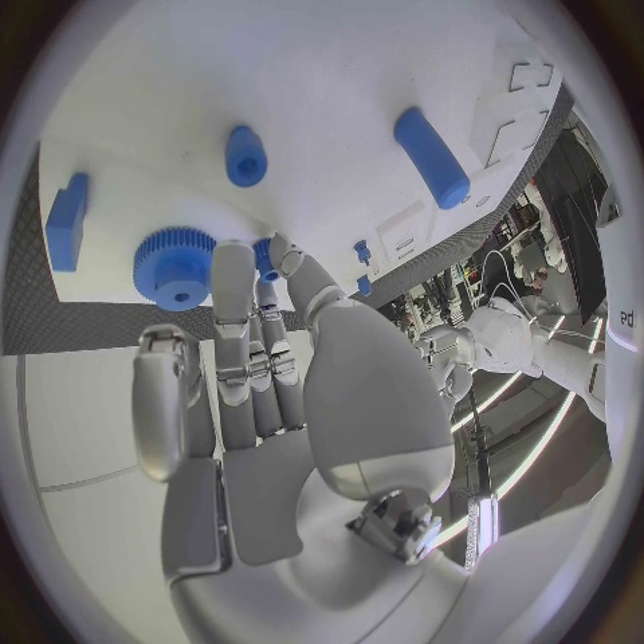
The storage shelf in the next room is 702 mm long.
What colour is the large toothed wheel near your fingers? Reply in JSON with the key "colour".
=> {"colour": "blue"}
From where this photo was taken, how far away is pixel column 207, row 311?
=> Pixel column 207, row 311 sits about 18.9 cm away.
Find the distance between pixel column 397, row 176 and the camera.
=> Roughly 10.4 cm.
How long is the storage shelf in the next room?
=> The storage shelf in the next room is 702 mm long.
Depth-wise, which is further back, pixel column 435, row 299 or the blue gear at pixel column 172, row 266?
=> Pixel column 435, row 299, I'd say.
So how much further back is pixel column 199, row 287 than pixel column 358, row 144, then?
=> Pixel column 199, row 287 sits 3.0 cm further back.
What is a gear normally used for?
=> A gear is normally used to pass turning motion and force from one rotating part to another.
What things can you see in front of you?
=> I can see a robot hand, a white panel with several blue parts including a toothed gear and cylinders, another robot arm, and some cluttered equipment in the background.
